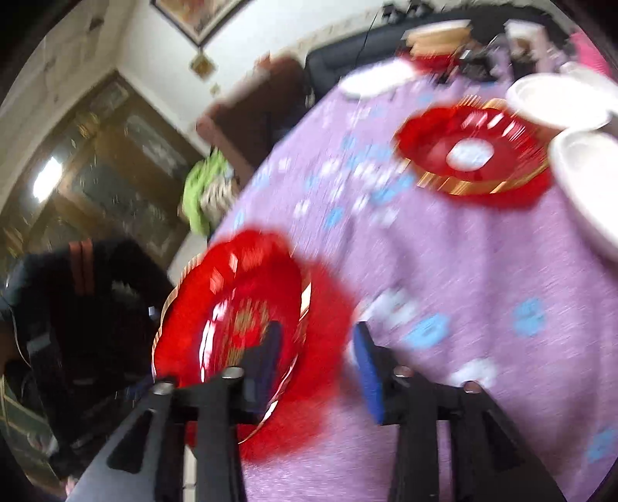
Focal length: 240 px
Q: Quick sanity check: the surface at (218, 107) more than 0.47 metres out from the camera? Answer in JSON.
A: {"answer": true}
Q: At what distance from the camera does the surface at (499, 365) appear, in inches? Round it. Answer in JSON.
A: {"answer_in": 4}
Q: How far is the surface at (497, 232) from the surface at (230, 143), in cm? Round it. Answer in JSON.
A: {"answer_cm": 130}
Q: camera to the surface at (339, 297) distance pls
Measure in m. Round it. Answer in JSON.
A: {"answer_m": 0.18}
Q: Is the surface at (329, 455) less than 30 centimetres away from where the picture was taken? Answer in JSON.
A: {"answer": true}
